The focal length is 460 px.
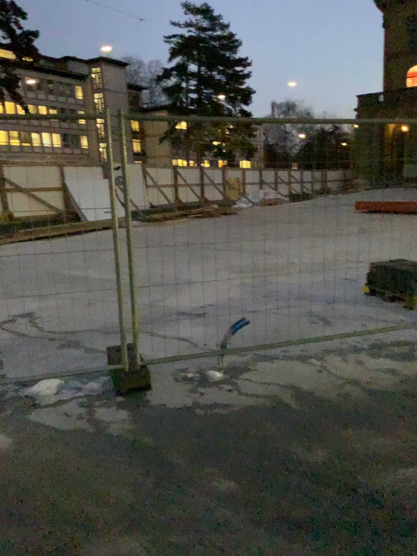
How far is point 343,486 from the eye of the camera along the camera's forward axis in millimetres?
2289

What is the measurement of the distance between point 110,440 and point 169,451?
38 centimetres

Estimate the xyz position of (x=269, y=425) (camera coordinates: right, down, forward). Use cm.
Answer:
(38, 96, 286)

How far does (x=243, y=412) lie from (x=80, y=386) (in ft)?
4.02

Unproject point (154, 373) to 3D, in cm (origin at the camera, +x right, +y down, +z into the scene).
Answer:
(-42, 81, 365)

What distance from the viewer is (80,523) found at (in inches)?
82.5

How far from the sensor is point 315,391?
3.31 meters

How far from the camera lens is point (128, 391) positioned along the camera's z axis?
334 centimetres

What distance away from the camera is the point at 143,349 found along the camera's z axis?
4043mm

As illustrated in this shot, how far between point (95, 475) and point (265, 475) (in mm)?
890

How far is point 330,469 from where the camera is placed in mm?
2424

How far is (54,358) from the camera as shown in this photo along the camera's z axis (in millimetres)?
3703

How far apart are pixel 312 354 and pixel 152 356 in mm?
1393

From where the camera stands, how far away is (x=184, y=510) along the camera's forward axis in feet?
7.11

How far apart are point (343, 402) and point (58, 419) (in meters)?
1.90

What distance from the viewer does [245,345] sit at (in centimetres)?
422

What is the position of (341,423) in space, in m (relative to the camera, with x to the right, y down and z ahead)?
(0.83, 0.94, 2.86)

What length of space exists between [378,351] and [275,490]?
206cm
